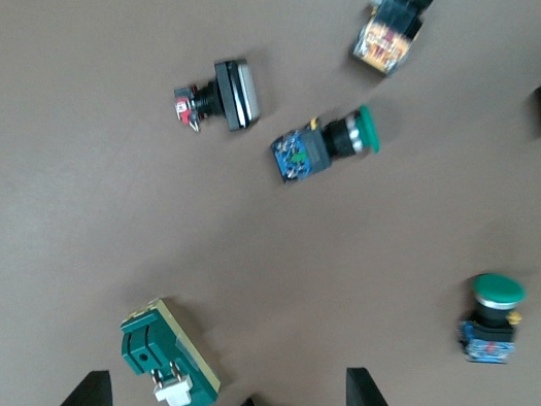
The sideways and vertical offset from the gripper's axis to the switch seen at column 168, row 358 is 7.0 cm left and 8.6 cm down.
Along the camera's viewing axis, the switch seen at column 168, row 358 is 37.8 cm out.
